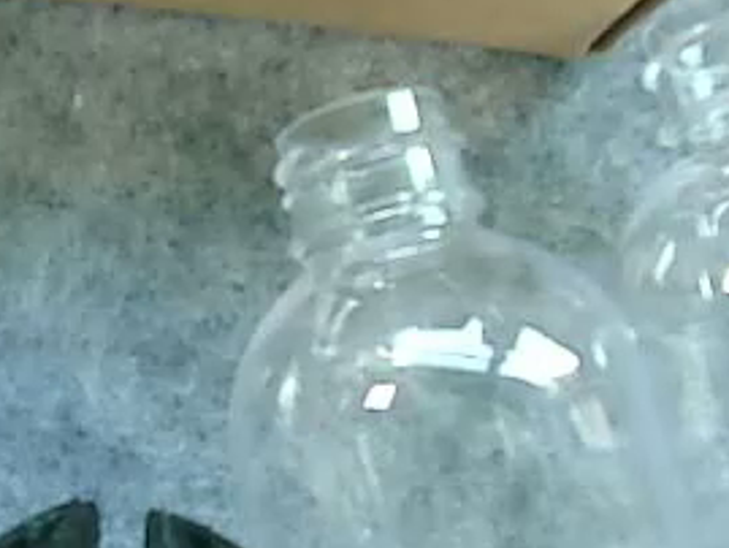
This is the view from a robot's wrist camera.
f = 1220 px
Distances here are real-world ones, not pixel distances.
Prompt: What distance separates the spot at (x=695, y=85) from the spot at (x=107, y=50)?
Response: 7cm

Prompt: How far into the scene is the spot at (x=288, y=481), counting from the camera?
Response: 14cm

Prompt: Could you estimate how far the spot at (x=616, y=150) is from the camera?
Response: 15cm

